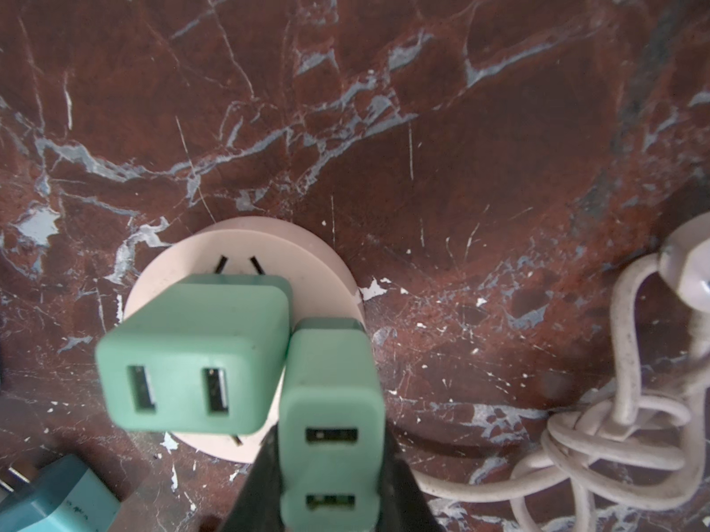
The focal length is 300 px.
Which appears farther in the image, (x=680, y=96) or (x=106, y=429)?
(x=106, y=429)

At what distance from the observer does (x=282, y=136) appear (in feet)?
0.405

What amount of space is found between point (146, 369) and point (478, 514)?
0.209m

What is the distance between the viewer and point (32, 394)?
0.148 metres

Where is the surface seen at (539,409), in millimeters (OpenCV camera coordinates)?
(96, 71, 168)

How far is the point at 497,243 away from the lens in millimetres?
142

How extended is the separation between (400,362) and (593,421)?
89 millimetres

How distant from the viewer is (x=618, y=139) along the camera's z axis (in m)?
0.134

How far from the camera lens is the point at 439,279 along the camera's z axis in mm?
145

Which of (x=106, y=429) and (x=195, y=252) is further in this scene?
(x=106, y=429)

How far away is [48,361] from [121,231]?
8.4 centimetres

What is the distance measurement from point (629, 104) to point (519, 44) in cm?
5.0

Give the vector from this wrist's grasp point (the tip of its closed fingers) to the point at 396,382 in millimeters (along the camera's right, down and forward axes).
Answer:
(32, 6, 66)

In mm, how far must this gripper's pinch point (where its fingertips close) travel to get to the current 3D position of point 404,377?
74

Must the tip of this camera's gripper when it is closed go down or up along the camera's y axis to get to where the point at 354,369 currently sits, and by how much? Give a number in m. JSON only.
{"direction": "up", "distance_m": 0.026}

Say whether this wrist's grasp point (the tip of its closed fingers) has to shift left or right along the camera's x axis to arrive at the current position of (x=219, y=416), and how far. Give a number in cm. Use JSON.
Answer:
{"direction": "left", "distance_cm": 2.2}

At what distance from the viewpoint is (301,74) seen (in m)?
0.118

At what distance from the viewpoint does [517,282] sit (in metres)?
0.148

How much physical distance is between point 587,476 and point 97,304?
0.761ft

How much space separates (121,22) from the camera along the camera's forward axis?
108 mm

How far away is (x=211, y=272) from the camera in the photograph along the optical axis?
105 millimetres

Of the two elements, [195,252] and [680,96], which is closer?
[195,252]

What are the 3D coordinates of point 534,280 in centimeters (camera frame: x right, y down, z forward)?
(8.3, 0.7, 14.9)

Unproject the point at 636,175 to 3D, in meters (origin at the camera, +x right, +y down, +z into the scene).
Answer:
(0.117, -0.035, 0.139)

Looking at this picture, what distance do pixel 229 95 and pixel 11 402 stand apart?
0.198 m

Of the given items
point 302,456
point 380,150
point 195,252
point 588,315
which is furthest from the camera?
point 588,315

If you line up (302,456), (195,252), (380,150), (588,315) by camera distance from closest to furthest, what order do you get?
(302,456) < (195,252) < (380,150) < (588,315)
